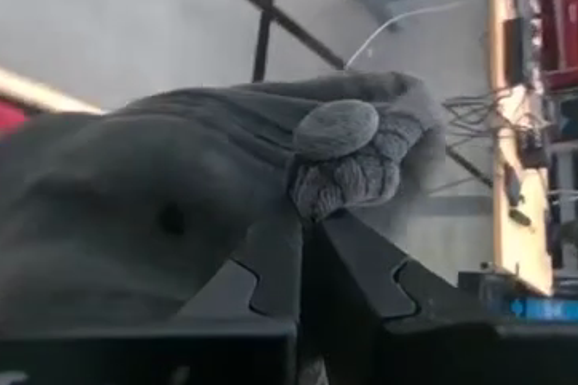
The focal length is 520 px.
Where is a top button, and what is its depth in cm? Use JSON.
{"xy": [337, 131], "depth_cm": 10.2}
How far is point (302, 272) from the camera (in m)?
0.078
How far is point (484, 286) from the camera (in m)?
2.001
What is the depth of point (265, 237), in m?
0.084
